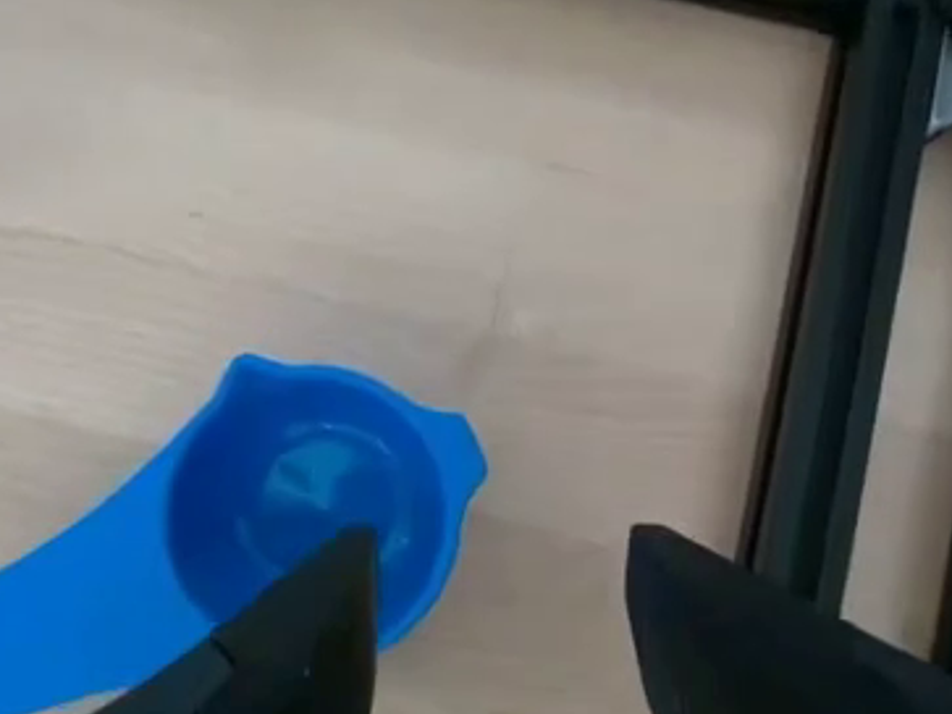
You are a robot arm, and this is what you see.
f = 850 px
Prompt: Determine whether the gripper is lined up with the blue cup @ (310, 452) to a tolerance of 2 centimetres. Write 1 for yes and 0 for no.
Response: 0

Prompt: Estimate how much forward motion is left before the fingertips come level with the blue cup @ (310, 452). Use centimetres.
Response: 8.4 centimetres.

